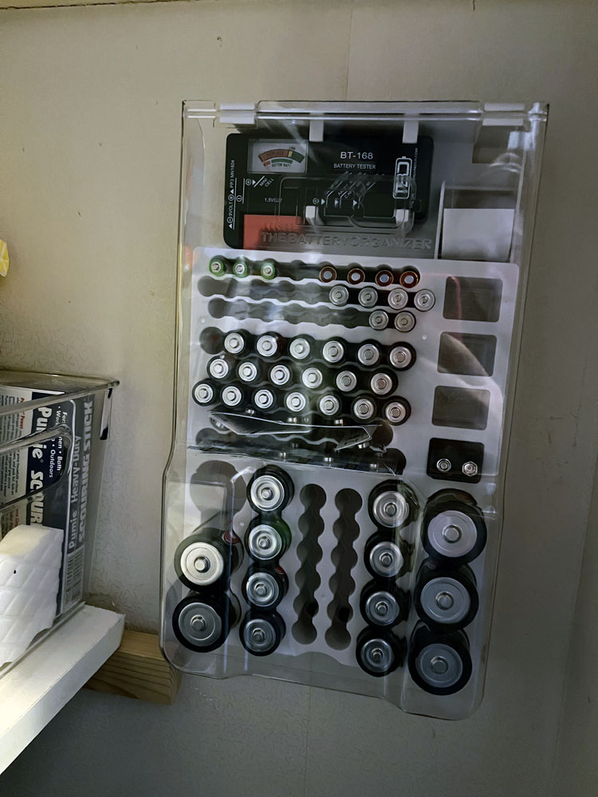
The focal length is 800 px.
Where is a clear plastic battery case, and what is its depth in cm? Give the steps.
Position in the image: (348, 394)
Endpoints: (324, 685), (367, 107)
Span in the image = √((367 − 324)² + (685 − 107)²) = 580 px
Actual span ≈ 32.0 cm
Distance = focal length × actual span / span in the image = 800 × 32.0 / 580 = 44.1 cm
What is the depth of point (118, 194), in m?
0.516
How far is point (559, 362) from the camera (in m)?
0.469
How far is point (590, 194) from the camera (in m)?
0.455
